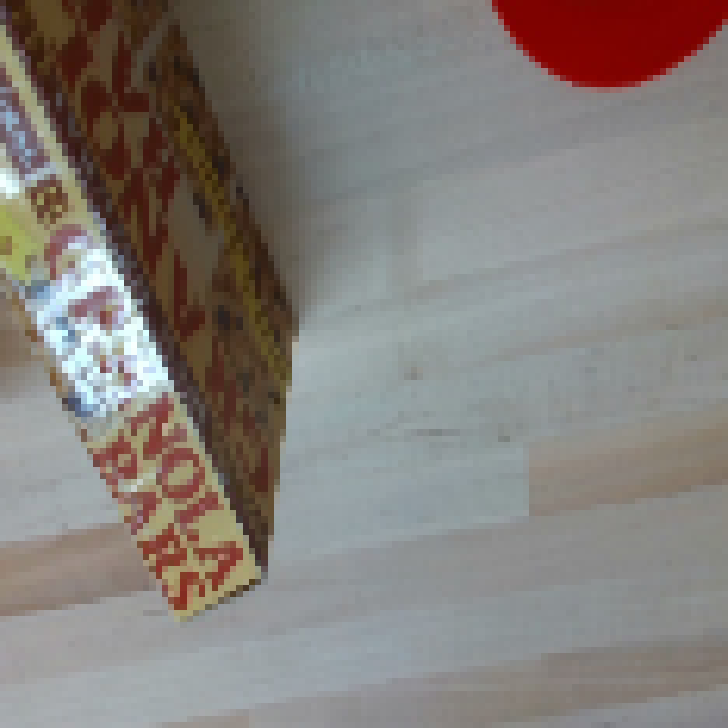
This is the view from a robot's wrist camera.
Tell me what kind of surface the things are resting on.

They are on a light wooden surface made of strips or planks.

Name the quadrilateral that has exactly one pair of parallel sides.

It is called a trapezoid, or a trapezium in British English.

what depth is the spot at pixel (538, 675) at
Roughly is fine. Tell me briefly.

45 cm.

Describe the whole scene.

A yellow and brown box with red lettering stands at the left, with glare on part of its narrow side. A smooth, rounded red object is partly visible at the top right. Both are on a pale wooden surface, and the picture is rather blurry.

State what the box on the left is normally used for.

Packaging granola bars

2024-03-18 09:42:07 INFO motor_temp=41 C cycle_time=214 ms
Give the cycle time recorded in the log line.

214 ms

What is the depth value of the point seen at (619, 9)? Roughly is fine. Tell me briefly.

Depth: 31 cm.

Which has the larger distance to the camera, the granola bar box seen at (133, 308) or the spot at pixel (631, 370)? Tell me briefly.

The spot at pixel (631, 370) is the farther one.

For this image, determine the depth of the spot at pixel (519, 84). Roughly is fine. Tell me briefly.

It's 33 cm away.

